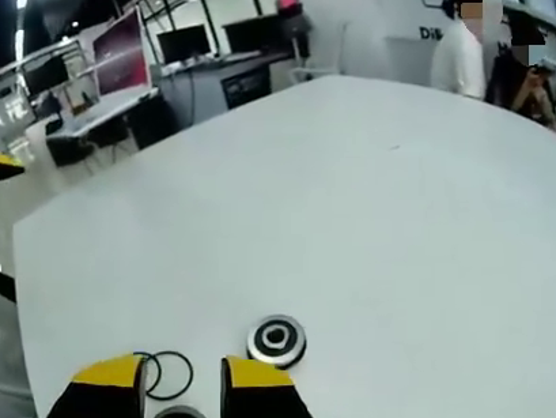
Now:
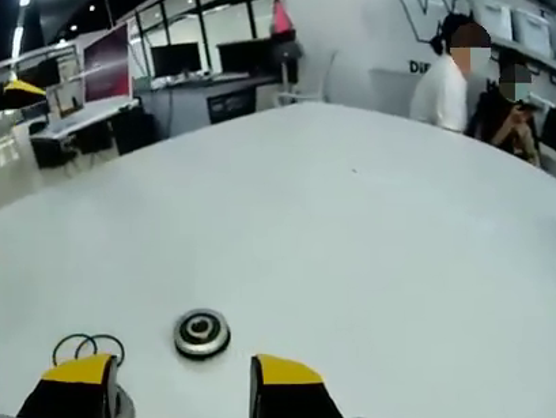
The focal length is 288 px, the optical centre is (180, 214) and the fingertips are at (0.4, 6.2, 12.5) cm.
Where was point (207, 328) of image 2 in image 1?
[283, 337]
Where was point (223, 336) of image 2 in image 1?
[300, 345]
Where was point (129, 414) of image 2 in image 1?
out of view
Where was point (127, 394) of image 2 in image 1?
out of view
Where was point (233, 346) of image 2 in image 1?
[307, 354]
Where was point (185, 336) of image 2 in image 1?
[261, 348]
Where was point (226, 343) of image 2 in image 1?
[302, 352]
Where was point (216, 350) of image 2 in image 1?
[292, 361]
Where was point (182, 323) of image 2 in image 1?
[256, 333]
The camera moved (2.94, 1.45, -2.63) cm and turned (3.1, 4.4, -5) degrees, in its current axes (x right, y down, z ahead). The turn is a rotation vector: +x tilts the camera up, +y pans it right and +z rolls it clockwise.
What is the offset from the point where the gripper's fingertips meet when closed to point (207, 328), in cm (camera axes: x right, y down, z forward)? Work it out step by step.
Match in image 1: (283, 337)
Lens distortion: too large to triangulate
Estimated depth ≈ 20.3 cm
Right of the camera ≈ 2.0 cm
Down from the camera ≈ 8.5 cm
From the fingertips = (right, down, depth) − fingertips = (2.0, 8.5, 20.3) − (0.4, 6.2, 12.5) = (1.6, 2.3, 7.8) cm
Is that point where the fingertips would close? no
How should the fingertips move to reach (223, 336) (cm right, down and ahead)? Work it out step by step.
Match in image 1: (300, 345)
Lens distortion: too large to triangulate
Estimated depth ≈ 19.6 cm
Right of the camera ≈ 3.2 cm
Down from the camera ≈ 9.0 cm
From the fingertips = (right, down, depth) − fingertips = (3.2, 9.0, 19.6) − (0.4, 6.2, 12.5) = (2.8, 2.8, 7.1) cm
Is that point where the fingertips would close? no
